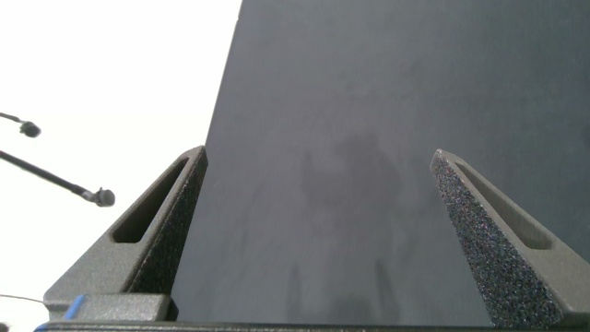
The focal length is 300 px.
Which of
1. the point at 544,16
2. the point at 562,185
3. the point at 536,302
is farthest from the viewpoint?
the point at 544,16

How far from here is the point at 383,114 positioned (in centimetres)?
42.7

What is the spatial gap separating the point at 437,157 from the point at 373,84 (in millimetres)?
351

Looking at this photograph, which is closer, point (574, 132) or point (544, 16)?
point (574, 132)

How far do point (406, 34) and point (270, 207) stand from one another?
0.340m

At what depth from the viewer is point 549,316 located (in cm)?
6.5

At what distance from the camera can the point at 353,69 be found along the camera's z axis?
1.515ft

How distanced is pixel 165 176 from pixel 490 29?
51.9 centimetres

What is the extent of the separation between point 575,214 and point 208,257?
44.7 cm

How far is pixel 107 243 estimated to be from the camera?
7.5 cm

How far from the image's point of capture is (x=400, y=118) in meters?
0.420

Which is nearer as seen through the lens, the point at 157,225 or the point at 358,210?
the point at 157,225

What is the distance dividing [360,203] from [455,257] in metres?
0.126

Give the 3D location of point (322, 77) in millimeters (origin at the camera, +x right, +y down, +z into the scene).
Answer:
(43, -137, 467)

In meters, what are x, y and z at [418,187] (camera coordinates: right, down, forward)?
(0.160, 0.028, 0.383)

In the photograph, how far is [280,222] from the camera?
400 mm

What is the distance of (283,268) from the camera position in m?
0.379

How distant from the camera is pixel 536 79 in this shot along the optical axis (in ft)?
1.314

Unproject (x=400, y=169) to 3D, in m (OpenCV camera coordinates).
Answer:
(0.140, 0.005, 0.396)

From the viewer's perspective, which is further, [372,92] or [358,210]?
[372,92]

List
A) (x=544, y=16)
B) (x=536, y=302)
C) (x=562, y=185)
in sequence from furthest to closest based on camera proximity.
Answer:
(x=544, y=16), (x=562, y=185), (x=536, y=302)

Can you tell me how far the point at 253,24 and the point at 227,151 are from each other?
0.246 m

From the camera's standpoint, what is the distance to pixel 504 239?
80 millimetres
